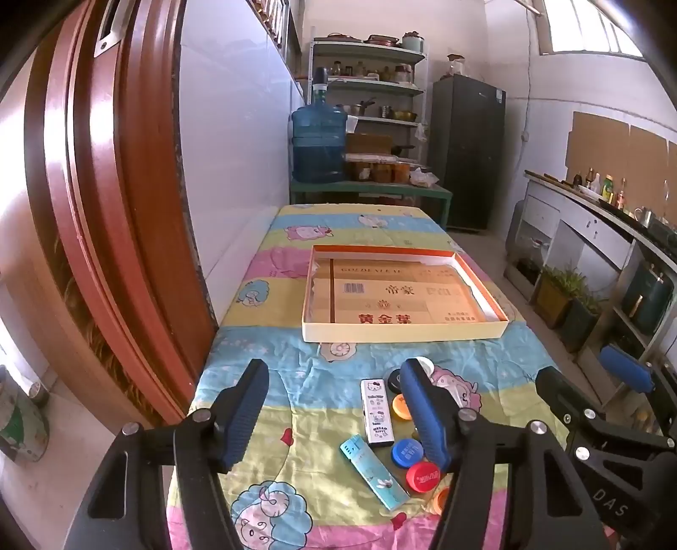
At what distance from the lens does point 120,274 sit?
7.39 inches

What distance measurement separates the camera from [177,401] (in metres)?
0.297

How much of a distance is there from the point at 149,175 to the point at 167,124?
6.1cm

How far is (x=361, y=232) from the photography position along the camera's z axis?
2.116 ft

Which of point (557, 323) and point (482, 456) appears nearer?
point (482, 456)

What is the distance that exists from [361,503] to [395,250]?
1.443ft

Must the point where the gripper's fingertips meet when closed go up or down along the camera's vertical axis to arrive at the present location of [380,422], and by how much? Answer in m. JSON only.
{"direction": "down", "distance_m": 0.089}

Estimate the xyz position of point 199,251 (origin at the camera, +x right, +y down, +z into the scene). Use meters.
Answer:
(-0.169, -0.056, 0.290)

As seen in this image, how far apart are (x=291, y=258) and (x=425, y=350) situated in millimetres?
322

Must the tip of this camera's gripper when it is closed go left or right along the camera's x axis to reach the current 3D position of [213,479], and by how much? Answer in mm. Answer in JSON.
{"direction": "left", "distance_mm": 31}

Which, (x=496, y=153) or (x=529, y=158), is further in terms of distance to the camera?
(x=496, y=153)

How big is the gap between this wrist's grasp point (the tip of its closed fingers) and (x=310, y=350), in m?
0.194

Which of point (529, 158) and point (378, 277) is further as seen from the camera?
point (529, 158)

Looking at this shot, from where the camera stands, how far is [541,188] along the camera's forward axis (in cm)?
104.7

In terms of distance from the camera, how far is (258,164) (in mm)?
542

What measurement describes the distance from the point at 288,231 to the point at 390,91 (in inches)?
84.03

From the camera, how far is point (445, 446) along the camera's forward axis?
0.063 meters

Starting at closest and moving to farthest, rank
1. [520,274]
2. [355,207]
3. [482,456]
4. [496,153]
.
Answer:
[482,456] < [355,207] < [520,274] < [496,153]

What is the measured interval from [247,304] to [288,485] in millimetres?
276

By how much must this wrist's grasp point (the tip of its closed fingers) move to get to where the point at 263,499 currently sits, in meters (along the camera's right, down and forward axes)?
(-0.061, 0.140, 0.038)

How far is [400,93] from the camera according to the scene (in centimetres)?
179.1

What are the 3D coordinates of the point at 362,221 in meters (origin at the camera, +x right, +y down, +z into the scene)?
(0.078, -0.212, 0.718)

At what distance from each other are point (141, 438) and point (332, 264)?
1.501 ft

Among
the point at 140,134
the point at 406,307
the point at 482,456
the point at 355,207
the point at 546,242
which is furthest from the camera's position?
the point at 546,242

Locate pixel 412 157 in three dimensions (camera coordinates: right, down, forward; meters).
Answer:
(0.710, -1.275, 2.069)

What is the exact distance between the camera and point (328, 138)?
1055 mm

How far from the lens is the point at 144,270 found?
0.194 metres
